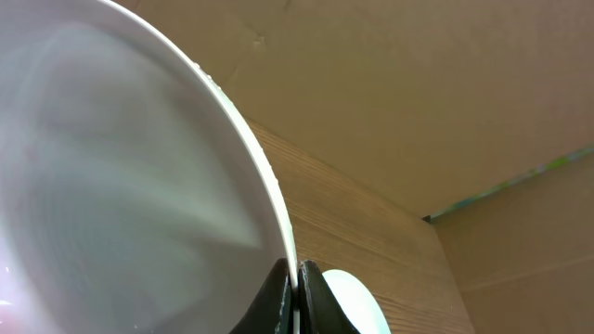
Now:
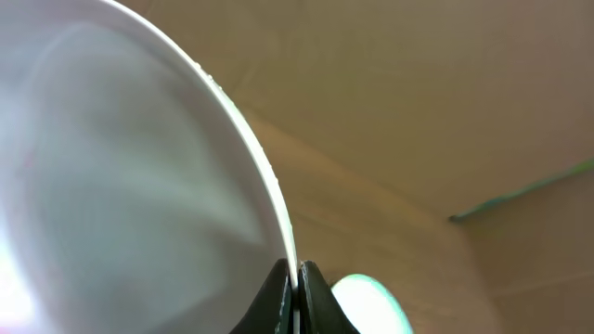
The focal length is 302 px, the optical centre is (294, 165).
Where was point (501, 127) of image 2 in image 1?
[472, 131]
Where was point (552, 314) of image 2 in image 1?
[516, 306]
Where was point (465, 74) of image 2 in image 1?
[440, 80]
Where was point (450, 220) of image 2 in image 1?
[425, 220]
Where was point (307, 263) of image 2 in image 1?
on the gripper
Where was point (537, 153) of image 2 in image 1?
[504, 156]
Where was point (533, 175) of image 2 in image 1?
[500, 177]
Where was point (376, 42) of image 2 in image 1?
[359, 46]
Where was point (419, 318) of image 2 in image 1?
[395, 310]
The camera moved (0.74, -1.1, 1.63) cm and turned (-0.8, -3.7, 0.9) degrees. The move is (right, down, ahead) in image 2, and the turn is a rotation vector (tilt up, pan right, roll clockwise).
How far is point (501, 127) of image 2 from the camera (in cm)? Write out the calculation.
Same point in image 1: (472, 131)
Lens distortion: small
Corrected for the turn = (472, 131) rotated by (0.8, 3.7, -0.9) degrees = (499, 122)
Parallax in y = 122 - 127 = -5 px, too small to triangulate
Estimated depth ≈ 53.4 cm
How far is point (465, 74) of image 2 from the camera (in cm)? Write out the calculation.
Same point in image 1: (440, 80)
Lens distortion: small
Corrected for the turn = (440, 80) rotated by (0.8, 3.7, -0.9) degrees = (464, 70)
Parallax in y = 70 - 74 = -4 px, too small to triangulate
Estimated depth ≈ 45.4 cm
